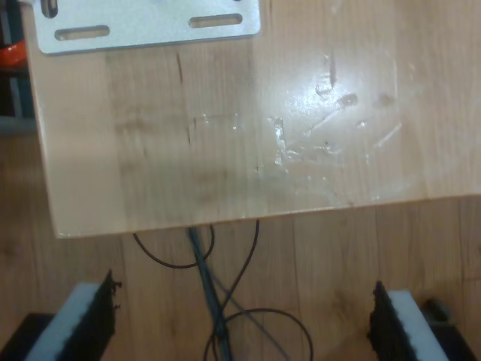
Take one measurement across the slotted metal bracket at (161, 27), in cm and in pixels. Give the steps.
Actual size ≈ 12.8 cm
Edge pixels: (35, 27), (260, 27)
Size in pixels = 260 − 35 = 225 px
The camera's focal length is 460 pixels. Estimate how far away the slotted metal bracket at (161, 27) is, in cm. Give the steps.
Distance from the camera = focal length × actual size / size in pixels = 460 × 12.8 / 225 = 26.2 cm
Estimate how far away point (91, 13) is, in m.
0.26
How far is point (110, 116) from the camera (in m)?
0.28
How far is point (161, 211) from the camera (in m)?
0.28
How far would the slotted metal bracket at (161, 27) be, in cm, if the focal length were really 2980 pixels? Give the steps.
Distance from the camera = focal length × actual size / size in pixels = 2980 × 12.8 / 225 = 169.5 cm
